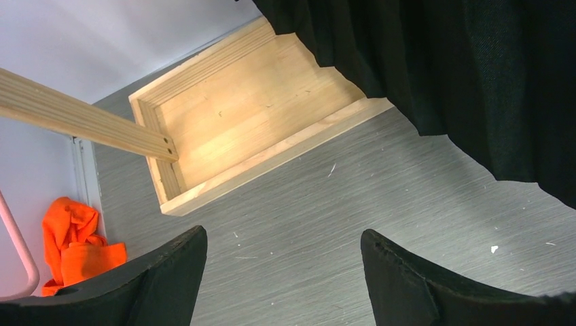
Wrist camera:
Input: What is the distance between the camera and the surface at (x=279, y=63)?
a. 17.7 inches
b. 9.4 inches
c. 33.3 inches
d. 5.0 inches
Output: a
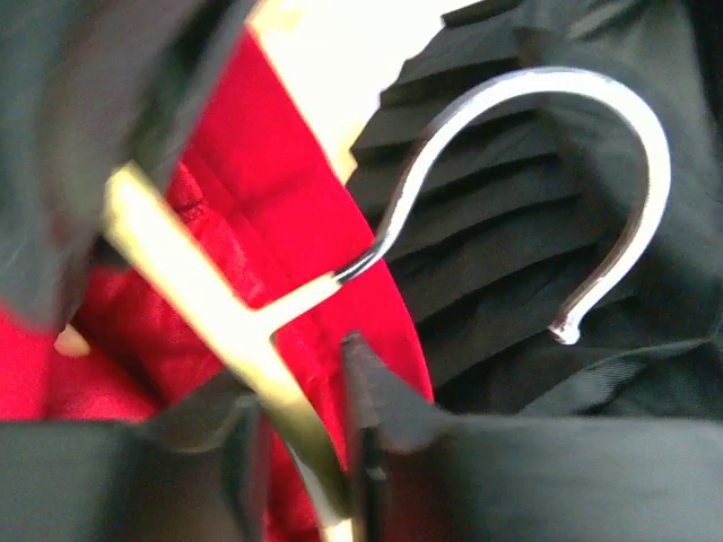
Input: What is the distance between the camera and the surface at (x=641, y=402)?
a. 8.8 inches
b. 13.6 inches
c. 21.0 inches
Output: a
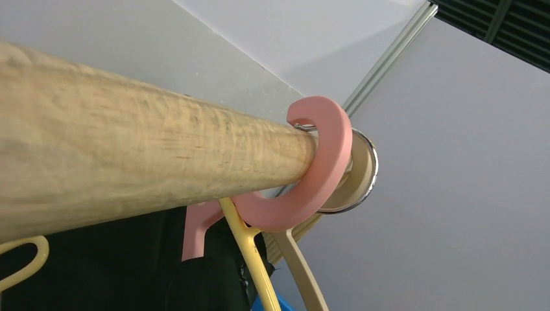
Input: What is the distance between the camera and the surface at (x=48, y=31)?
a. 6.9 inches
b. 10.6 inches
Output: b
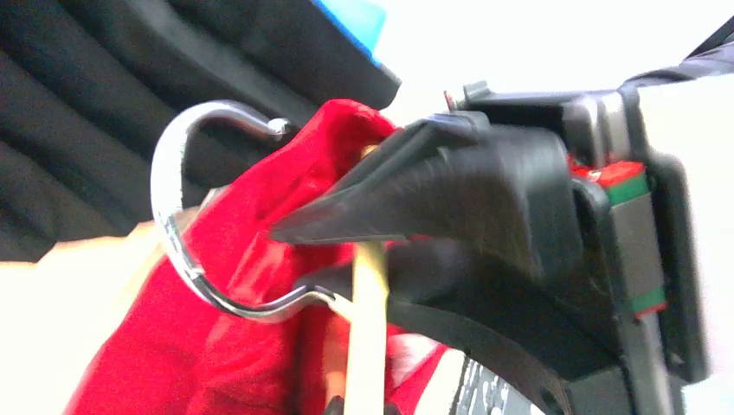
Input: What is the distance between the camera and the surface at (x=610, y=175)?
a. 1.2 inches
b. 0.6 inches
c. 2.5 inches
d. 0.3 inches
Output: c
